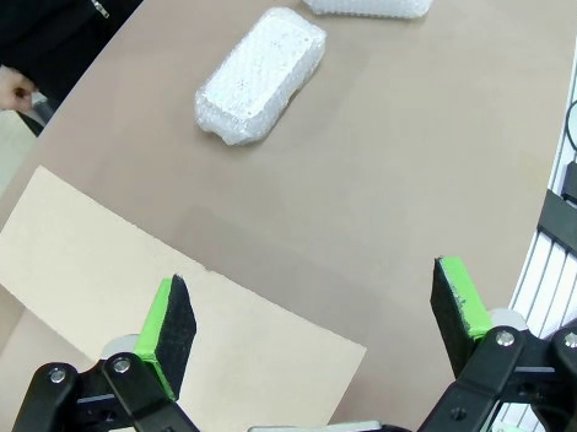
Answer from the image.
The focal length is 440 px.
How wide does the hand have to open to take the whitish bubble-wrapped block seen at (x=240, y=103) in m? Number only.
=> 0.084
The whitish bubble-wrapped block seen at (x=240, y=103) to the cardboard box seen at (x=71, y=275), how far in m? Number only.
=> 0.243
